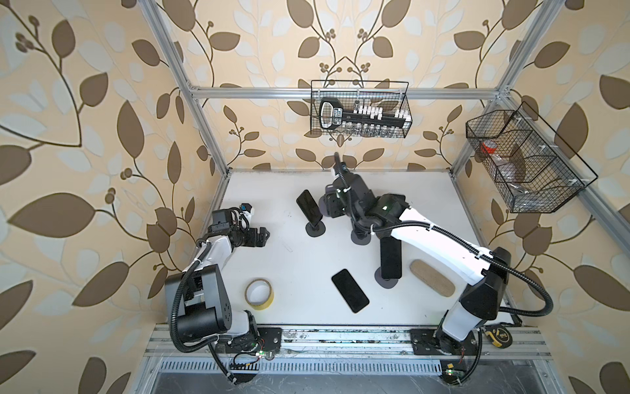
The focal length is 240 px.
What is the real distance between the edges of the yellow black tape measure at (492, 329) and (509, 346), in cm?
5.8
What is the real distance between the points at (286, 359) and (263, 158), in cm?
84.6
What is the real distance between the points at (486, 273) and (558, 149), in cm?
55.7
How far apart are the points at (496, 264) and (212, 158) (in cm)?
116.4
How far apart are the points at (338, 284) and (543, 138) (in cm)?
79.4
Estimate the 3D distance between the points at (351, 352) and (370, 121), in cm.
75.6
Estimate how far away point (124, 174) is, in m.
0.661
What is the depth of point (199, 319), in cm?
43.7
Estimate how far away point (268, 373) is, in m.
0.706
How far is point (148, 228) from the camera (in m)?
0.746
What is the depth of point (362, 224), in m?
0.545
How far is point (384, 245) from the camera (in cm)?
82.0
